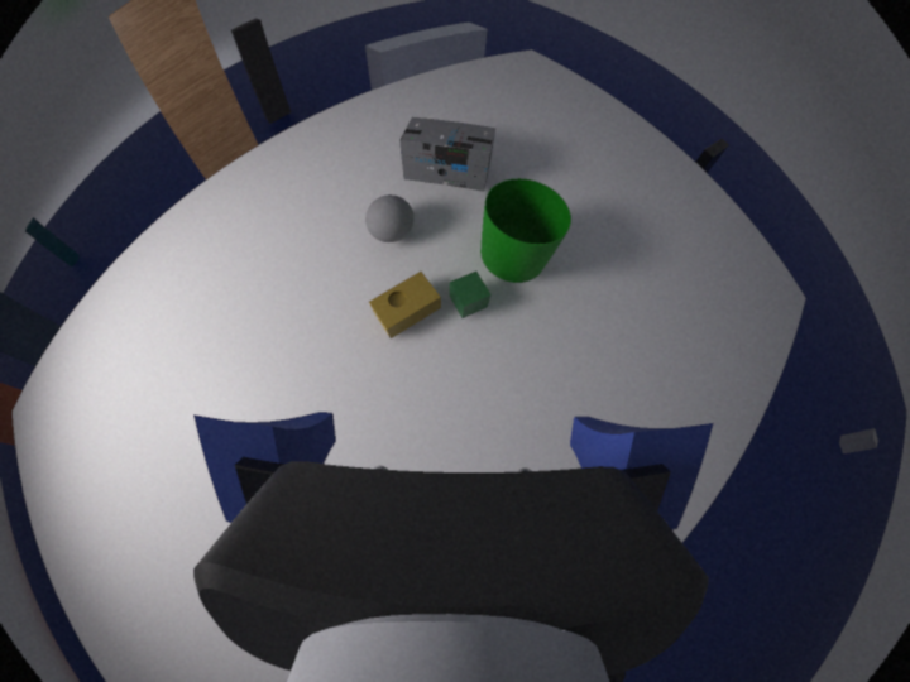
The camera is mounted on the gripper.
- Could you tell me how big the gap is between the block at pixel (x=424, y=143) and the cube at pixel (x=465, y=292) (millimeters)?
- 172 millimetres.
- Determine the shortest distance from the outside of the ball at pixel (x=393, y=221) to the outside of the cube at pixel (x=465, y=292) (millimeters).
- 97 millimetres.
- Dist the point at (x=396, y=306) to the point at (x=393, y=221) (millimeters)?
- 110 millimetres.
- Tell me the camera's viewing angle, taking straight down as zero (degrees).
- 19 deg.
